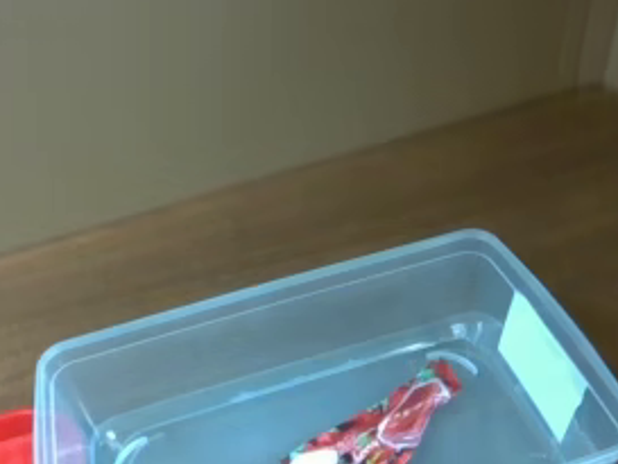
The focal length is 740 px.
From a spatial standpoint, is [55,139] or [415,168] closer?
[55,139]

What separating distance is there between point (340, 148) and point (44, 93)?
29.9 centimetres

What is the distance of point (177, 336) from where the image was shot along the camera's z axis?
1.579ft

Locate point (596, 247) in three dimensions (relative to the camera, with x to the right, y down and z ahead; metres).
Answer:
(0.240, 0.014, 0.637)

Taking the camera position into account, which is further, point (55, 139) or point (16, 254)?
point (16, 254)

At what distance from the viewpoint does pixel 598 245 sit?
63.9 centimetres

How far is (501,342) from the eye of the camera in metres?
0.516

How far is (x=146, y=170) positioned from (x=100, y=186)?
4.5 cm

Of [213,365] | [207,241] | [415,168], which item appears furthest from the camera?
[415,168]

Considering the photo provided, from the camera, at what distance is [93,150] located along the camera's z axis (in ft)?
2.165

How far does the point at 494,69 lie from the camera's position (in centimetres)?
77.2

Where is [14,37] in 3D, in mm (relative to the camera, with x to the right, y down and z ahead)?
(-235, -155, 571)

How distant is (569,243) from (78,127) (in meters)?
0.437

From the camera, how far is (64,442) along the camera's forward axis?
0.430 metres

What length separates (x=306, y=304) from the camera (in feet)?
1.641

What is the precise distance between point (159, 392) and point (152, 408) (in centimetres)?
1.5

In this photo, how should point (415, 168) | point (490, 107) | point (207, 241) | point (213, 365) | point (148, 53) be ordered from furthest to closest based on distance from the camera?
point (490, 107)
point (415, 168)
point (207, 241)
point (148, 53)
point (213, 365)

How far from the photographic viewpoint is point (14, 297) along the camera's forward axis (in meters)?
0.643

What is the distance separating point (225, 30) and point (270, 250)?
19.6cm

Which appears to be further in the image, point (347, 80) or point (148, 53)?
point (347, 80)

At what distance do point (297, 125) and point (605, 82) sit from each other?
1.156 ft

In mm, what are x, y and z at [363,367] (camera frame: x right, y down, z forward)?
(39, 102, 551)

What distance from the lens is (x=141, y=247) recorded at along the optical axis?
2.234 feet
